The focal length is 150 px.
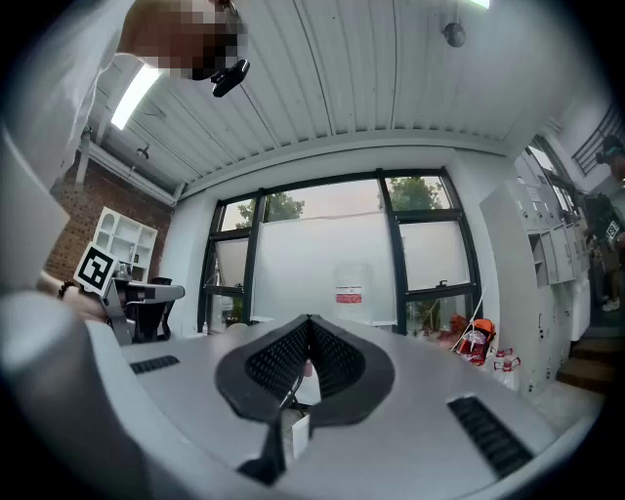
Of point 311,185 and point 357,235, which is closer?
point 357,235

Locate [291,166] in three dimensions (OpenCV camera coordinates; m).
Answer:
(-0.270, -0.998, 1.735)

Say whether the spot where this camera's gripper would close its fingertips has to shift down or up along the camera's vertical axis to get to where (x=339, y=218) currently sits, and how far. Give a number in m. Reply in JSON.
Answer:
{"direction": "up", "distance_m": 0.371}

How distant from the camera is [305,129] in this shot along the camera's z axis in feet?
4.847

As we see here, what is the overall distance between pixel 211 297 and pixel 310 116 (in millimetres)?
2825

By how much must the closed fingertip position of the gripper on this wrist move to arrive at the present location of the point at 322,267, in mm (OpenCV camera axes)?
(115, 185, 1484)

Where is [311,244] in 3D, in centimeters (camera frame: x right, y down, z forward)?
(-2.1, -0.7, 170.1)

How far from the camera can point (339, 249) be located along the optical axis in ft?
5.238

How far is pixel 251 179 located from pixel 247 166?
190 millimetres

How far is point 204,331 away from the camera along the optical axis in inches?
61.92

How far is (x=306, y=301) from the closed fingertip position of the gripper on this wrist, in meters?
1.535

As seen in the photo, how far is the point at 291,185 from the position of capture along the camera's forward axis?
6.591ft

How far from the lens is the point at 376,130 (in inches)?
55.58

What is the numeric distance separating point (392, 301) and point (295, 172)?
188.9 cm

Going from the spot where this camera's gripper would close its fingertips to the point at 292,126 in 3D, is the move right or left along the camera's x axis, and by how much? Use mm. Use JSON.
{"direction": "left", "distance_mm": 229}

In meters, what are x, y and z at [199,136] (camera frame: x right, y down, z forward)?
(-1.465, -1.414, 1.371)

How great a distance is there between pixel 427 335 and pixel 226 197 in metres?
3.376

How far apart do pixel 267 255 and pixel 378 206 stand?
1476mm

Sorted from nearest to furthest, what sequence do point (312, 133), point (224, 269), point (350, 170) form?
point (312, 133) < point (350, 170) < point (224, 269)

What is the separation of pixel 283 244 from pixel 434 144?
7.294 ft

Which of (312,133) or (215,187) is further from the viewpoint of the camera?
(215,187)

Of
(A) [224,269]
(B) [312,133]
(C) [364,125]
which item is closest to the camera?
(C) [364,125]

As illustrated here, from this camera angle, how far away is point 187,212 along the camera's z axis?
83.67 inches

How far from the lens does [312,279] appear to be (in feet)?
5.196

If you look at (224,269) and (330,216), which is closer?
(330,216)

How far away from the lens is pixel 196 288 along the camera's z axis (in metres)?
1.823

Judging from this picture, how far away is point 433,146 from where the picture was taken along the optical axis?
128.8 cm
